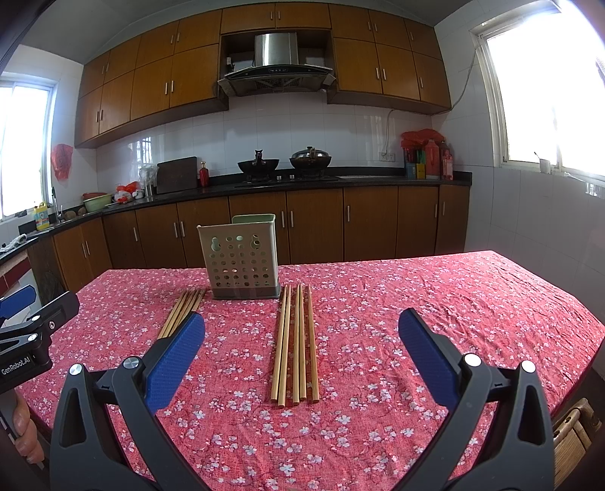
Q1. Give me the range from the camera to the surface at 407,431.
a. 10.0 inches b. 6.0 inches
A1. b

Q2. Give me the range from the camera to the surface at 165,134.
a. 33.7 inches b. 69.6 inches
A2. b

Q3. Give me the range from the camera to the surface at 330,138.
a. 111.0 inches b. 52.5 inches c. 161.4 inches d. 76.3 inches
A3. d

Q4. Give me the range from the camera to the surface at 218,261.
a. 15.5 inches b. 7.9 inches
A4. a

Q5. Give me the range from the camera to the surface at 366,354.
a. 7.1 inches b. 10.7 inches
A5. b

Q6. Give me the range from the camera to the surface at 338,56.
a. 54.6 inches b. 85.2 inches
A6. a

